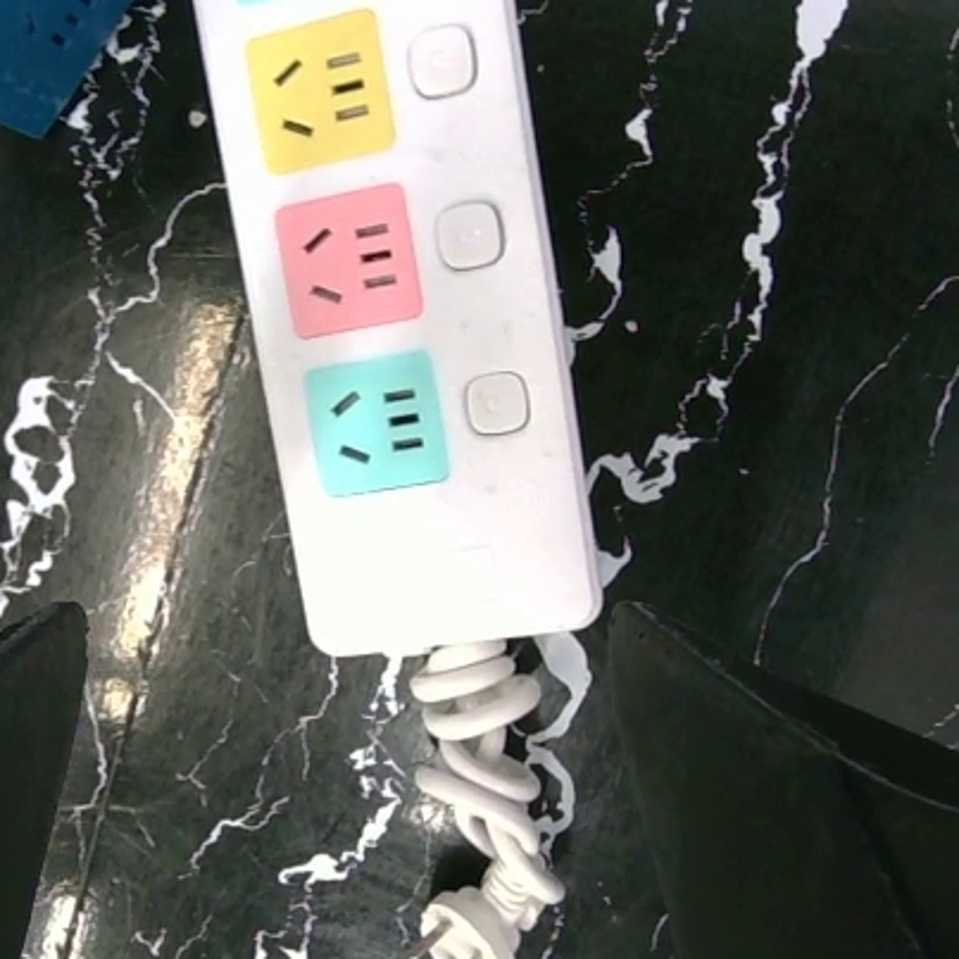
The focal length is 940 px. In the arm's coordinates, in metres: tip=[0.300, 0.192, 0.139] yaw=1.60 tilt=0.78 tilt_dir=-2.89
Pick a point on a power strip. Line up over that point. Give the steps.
Power strip: pixel (362, 55)
Spot straight below the gripper: (428, 538)
Gap right in the picture ≈ -0.015 m
Gap up in the picture ≈ 0.119 m
Picture right, in the arm's axes = (cos(yaw), sin(yaw)) = (cos(1.60), sin(1.60)) = (-0.029, 1.000)
Picture up, in the arm's axes = (-sin(yaw), cos(yaw)) = (-1.000, -0.029)
Move = gap right × picture right + gap up × picture up = -0.015 × (-0.029, 1.000) + 0.119 × (-1.000, -0.029) = (-0.119, -0.018) m
New position = tip + move = (0.300, 0.192) + (-0.119, -0.018) = (0.181, 0.174) m
Length of the move = √((-0.119)² + (-0.018)²) = 0.120 m
Lined up before the move (within 0.02 m)? 0.120 ≥ 0.02, so no
